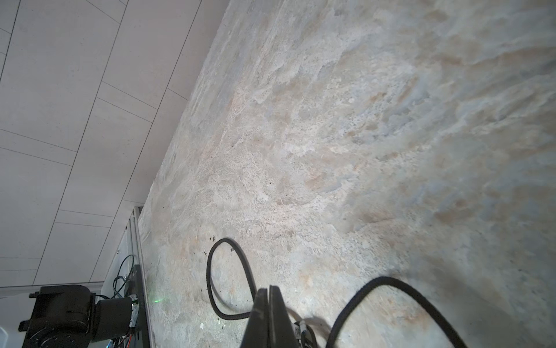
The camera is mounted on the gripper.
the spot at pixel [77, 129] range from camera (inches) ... 18.3
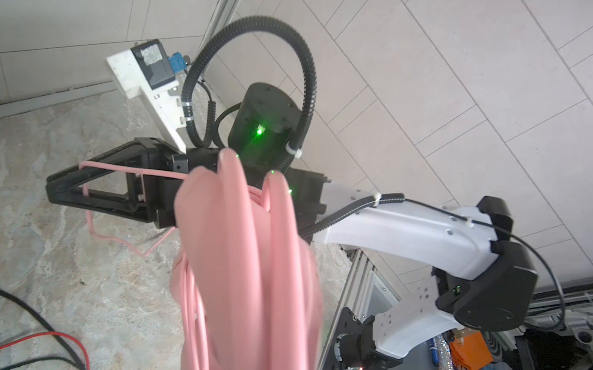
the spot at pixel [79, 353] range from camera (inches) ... 11.4
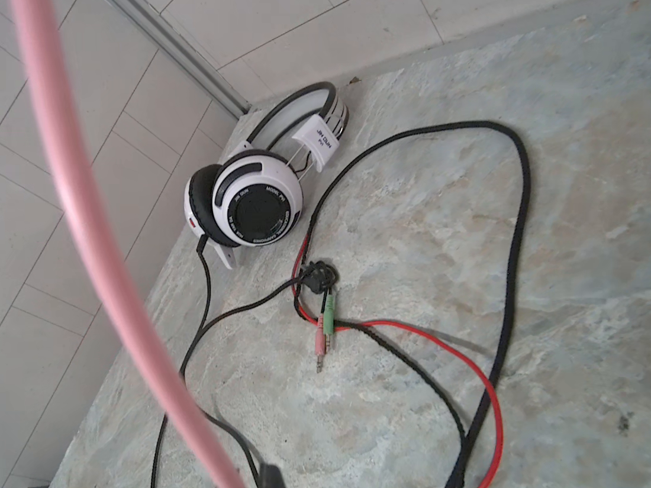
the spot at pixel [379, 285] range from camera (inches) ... 13.6
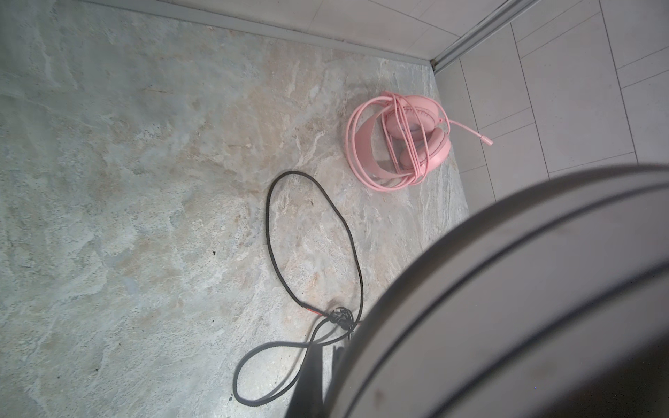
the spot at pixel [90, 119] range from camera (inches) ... 10.2
